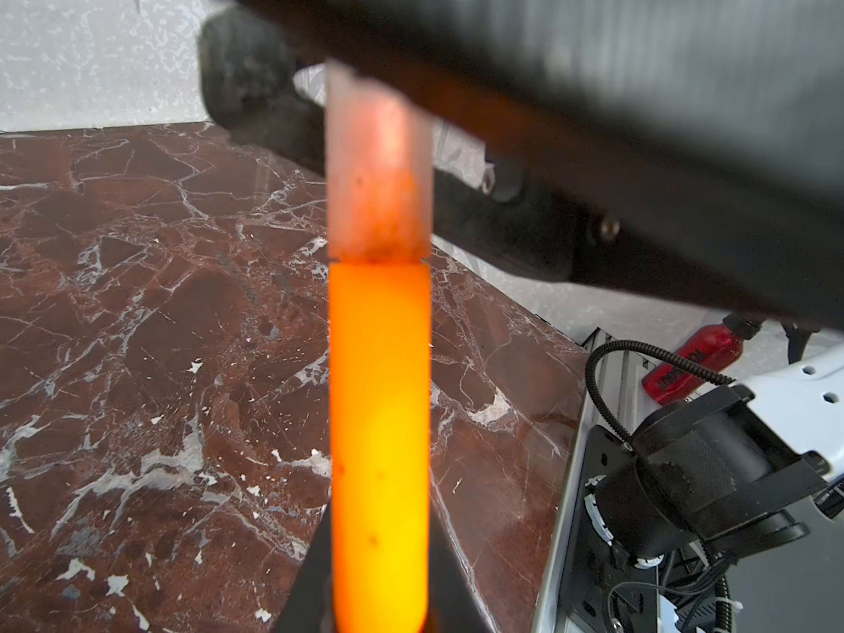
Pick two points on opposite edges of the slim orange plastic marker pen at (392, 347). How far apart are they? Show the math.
Real size ≈ 1.3 cm
Edges: (330, 348), (429, 347)
Size in the image = √((429 − 330)² + (348 − 347)²) = 99 px
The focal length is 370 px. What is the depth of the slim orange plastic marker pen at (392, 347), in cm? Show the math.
Distance = focal length × real size / size in the image = 370 × 1.3 / 99 = 4.9 cm
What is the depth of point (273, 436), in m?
0.292
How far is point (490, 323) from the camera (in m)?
0.500
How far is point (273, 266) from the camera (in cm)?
43.3
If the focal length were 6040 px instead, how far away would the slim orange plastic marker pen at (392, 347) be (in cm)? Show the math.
Distance = focal length × real size / size in the image = 6040 × 1.3 / 99 = 79.3 cm
